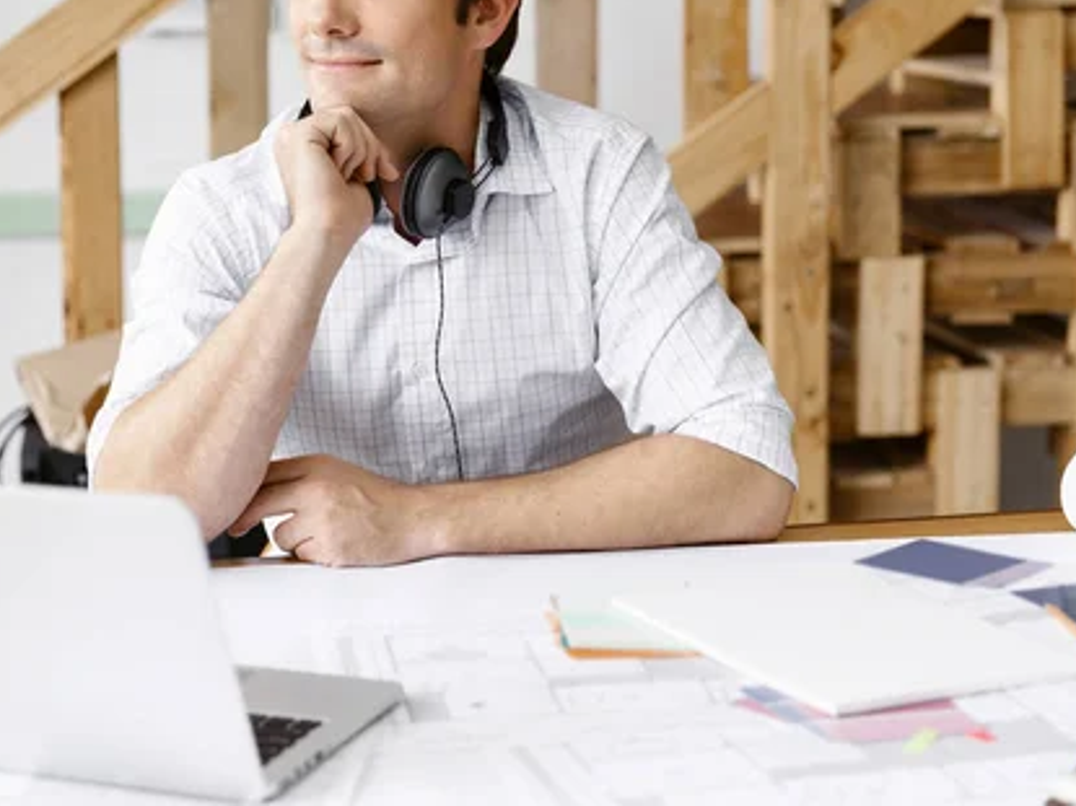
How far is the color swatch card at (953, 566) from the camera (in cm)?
153.7
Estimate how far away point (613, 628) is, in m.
1.362
